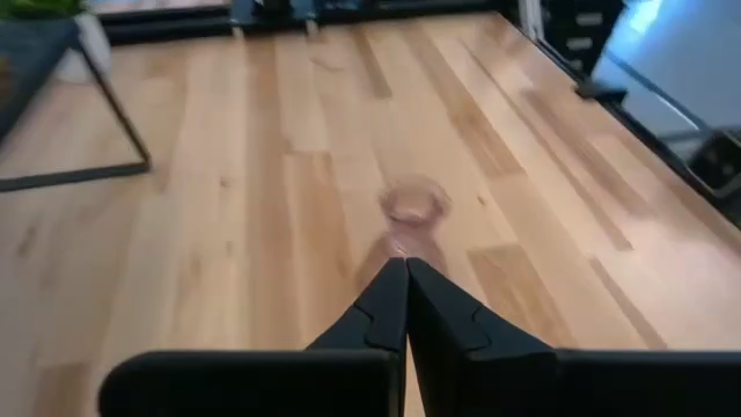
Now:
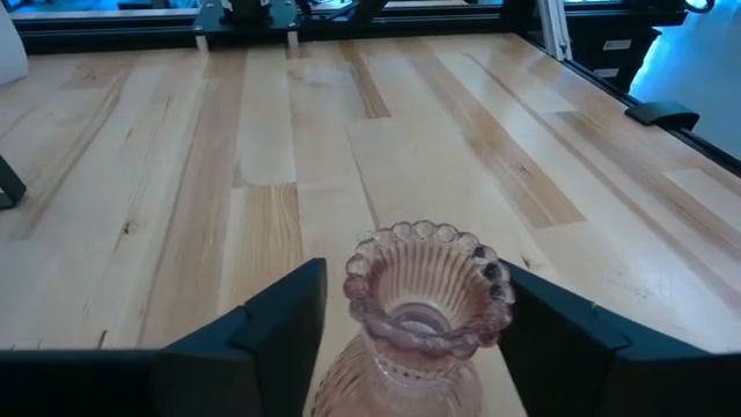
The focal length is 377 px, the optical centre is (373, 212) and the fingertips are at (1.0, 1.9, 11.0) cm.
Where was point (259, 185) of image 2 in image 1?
[304, 153]
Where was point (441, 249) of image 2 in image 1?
[424, 191]
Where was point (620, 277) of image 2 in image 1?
[540, 213]
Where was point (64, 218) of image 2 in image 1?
[182, 178]
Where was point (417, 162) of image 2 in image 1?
[413, 134]
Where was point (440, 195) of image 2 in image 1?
[428, 158]
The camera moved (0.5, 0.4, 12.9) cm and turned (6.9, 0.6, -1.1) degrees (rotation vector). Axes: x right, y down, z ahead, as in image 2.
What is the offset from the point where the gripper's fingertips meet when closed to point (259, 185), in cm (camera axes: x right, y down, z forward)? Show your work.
In image 1: (304, 153)
Lens distortion: small
Corrected for the turn = (304, 153) rotated by (-6.9, -0.6, 1.1) degrees = (301, 197)
Disparity in x = 301 - 259 = 42 px
Pixels from centre = 301 - 373 = -72 px
Depth = (focal length * move right - pixels from centre * move ahead) / disparity = (377 * 0.5 - (-72) * 12.9) / 42 = (188.5 - (-928.8)) / 42 = 1117.3 / 42 = 26.6 cm
Right of the camera = (x - centre x) * depth / focal length = (259 - 373) * 26.6 / 377 = -8.0 cm
Down from the camera = (y - centre y) * depth / focal length = (185 - 212) * 26.6 / 377 = -1.9 cm
From the fingertips = (right, down, depth) - fingertips = (-8.0, -1.9, 26.6) - (1.0, 1.9, 11.0) = (-9.0, -3.8, 15.6) cm
Between the fingers? no
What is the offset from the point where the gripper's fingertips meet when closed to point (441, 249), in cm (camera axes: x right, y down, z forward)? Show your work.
In image 1: (424, 191)
Lens distortion: small, but the shift is too small to rely on once the turn is undone
Depth by eye: about 9.8 cm
Right of the camera = (x - centre x) * depth / focal length = (441 - 373) * 9.8 / 377 = 1.8 cm
Down from the camera = (y - centre y) * depth / focal length = (249 - 212) * 9.8 / 377 = 1.0 cm
From the fingertips = (right, down, depth) - fingertips = (1.8, 1.0, 9.8) - (1.0, 1.9, 11.0) = (0.8, -0.9, -1.2) cm
Between the fingers? maybe
